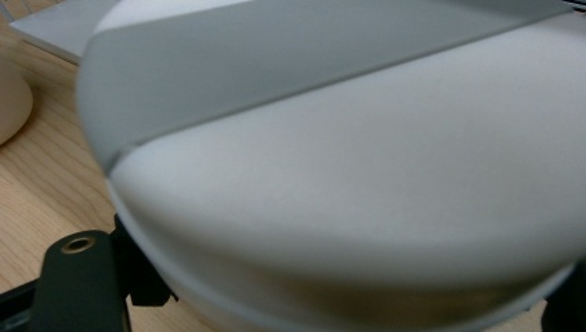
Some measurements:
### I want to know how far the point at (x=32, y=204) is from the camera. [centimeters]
15.8cm

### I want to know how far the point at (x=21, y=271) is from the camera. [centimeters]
13.7cm

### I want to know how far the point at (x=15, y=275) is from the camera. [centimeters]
13.6cm

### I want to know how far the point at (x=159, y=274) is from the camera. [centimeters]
7.9cm

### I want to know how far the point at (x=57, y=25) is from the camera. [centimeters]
24.3cm

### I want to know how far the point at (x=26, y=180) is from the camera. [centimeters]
16.7cm

